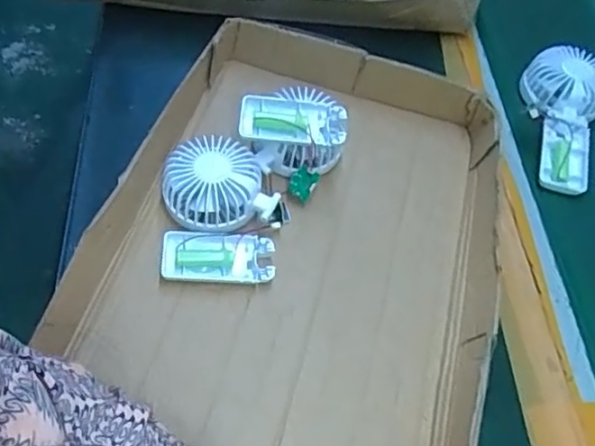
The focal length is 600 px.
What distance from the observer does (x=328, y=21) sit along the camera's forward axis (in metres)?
0.691

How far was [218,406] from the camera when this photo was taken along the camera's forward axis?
1.486ft

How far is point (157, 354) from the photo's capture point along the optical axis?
0.461m

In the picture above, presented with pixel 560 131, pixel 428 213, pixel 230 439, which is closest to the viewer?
pixel 230 439

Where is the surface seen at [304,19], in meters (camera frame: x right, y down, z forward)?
(0.006, -0.231, 0.685)

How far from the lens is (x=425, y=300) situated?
53.5cm

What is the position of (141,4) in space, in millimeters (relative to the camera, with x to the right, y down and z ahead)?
(-177, -246, 659)

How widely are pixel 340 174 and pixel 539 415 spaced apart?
0.265m

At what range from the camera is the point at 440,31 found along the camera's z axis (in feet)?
2.366

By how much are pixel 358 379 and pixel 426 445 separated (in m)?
0.067

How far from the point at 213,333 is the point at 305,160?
186 mm

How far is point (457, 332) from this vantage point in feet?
1.684

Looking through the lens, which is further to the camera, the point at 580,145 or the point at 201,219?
the point at 580,145

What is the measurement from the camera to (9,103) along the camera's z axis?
4.483ft

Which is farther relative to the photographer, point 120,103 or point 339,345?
point 120,103

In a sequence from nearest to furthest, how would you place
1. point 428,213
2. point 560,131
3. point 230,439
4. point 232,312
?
point 230,439 < point 232,312 < point 428,213 < point 560,131

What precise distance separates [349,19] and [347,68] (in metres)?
0.091

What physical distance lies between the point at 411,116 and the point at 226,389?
0.356 metres

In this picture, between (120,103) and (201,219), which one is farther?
(120,103)

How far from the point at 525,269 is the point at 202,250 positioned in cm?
28.5

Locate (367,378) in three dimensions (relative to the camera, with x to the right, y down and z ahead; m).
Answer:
(0.053, 0.123, 0.486)

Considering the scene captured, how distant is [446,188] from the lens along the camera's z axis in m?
0.613

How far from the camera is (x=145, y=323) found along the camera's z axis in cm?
47.2
